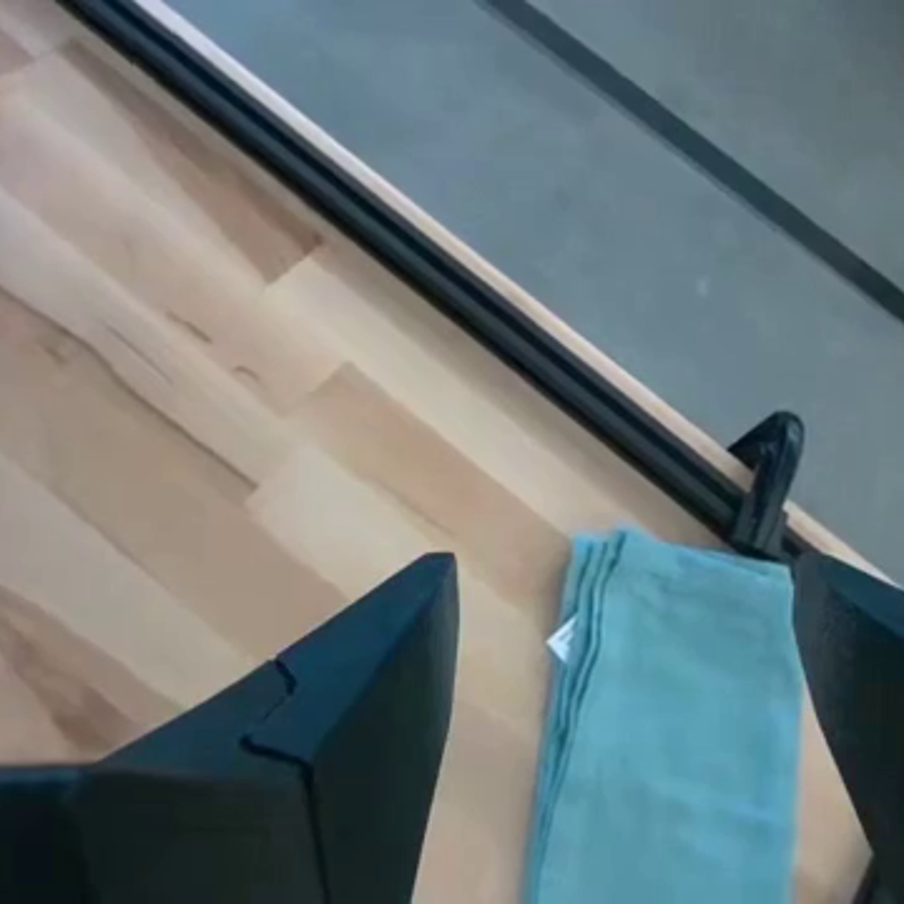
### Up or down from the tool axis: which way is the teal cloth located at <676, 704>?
down

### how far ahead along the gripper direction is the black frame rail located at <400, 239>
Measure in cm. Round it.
33

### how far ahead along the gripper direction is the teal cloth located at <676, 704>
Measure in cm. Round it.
21

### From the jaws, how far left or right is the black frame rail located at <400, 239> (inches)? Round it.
left 4

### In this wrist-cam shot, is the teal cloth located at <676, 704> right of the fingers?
yes

